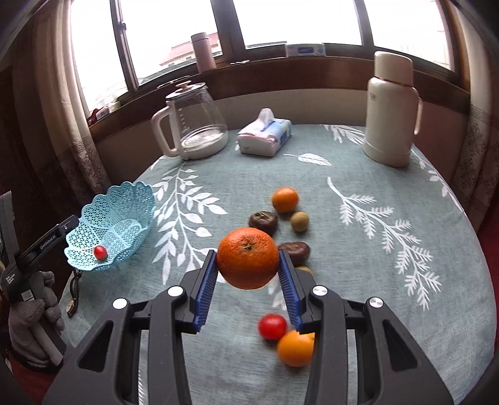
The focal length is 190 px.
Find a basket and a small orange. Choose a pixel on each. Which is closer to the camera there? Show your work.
Basket: at (117, 221), depth ≈ 33.9 cm
Small orange: at (284, 198), depth ≈ 27.9 cm
Compare the depths: 27.9 < 33.9
Closer to the camera: small orange
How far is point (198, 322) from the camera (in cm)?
6.3
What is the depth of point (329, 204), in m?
0.284
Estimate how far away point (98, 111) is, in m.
0.734
